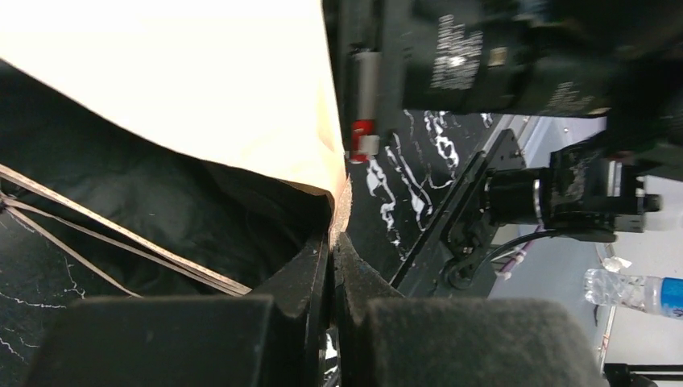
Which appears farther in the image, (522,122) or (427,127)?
(522,122)

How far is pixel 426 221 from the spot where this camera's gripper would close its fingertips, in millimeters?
208

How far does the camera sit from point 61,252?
6.38 inches

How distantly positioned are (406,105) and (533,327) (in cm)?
15.1

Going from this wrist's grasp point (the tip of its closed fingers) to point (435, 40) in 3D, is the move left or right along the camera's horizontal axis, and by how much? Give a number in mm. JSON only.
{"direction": "right", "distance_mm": 45}

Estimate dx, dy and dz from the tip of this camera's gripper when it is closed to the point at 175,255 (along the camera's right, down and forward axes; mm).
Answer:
(-86, 14, 42)

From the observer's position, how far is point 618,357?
1667 millimetres

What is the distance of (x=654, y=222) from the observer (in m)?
0.273

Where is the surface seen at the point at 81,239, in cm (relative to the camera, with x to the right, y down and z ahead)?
(-12.3, 2.1, 16.7)

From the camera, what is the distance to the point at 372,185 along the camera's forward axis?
29.3 cm

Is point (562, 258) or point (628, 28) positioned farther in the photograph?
point (562, 258)

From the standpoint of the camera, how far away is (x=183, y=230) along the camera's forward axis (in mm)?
195

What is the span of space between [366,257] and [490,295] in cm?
20.9

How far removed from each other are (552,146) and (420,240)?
0.361 m

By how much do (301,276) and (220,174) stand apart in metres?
0.131

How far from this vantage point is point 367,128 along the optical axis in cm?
15.7

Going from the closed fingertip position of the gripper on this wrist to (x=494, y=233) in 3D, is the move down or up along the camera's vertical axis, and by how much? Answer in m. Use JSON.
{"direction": "down", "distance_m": 0.025}

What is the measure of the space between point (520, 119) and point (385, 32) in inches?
16.24

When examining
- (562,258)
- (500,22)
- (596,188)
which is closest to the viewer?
(500,22)

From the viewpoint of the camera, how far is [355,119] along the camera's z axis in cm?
15.7

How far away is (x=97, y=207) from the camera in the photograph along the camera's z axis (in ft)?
0.561

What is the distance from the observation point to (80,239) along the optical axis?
16.7 cm

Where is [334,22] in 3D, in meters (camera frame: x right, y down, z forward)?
(0.000, -0.076, 0.152)

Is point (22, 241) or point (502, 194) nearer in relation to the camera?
point (22, 241)

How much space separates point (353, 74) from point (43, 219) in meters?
0.156

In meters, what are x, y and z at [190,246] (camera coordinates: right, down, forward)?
(-0.082, 0.028, 0.197)

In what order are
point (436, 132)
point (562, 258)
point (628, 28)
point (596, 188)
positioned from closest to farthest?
point (628, 28) < point (596, 188) < point (436, 132) < point (562, 258)
